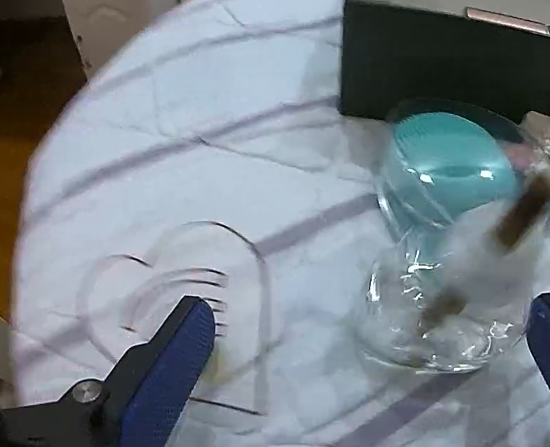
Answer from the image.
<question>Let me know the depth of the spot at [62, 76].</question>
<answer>Around 148.1 cm</answer>
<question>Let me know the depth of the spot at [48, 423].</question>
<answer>Around 6.9 cm</answer>
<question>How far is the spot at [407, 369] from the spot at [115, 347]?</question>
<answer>Around 8.9 cm</answer>
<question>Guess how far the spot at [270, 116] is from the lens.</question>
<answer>Around 18.4 cm</answer>
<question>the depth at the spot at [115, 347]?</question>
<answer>Around 12.7 cm</answer>
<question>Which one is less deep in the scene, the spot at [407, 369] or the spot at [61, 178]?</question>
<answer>The spot at [407, 369]</answer>
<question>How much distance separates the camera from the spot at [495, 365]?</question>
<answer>Around 11.3 cm</answer>
